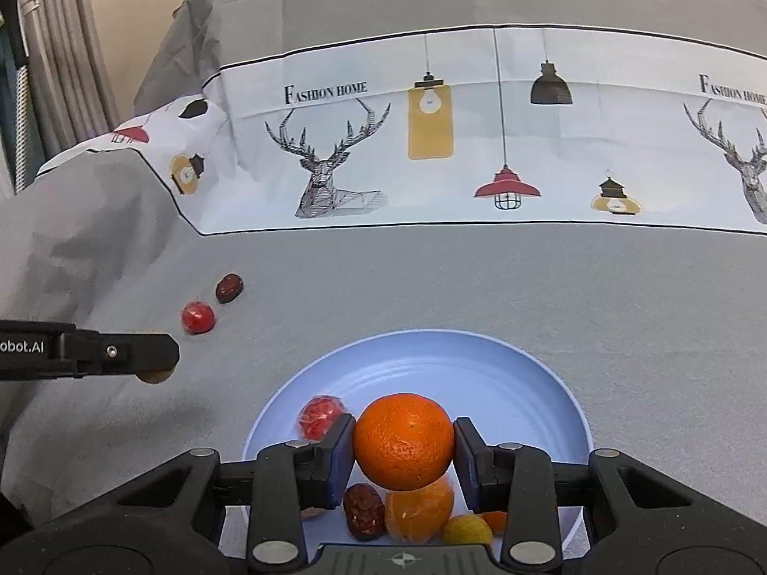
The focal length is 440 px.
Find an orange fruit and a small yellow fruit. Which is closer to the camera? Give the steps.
Orange fruit: at (403, 437), depth ≈ 12.2 cm
Small yellow fruit: at (468, 529), depth ≈ 19.4 cm
Compare the depths: 12.2 < 19.4
Answer: orange fruit
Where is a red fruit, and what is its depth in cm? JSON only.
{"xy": [196, 313], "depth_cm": 37.8}
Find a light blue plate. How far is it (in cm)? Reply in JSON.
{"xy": [482, 379], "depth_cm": 29.2}
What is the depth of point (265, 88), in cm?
58.6
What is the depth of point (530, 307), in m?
0.362
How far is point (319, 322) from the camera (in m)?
0.383
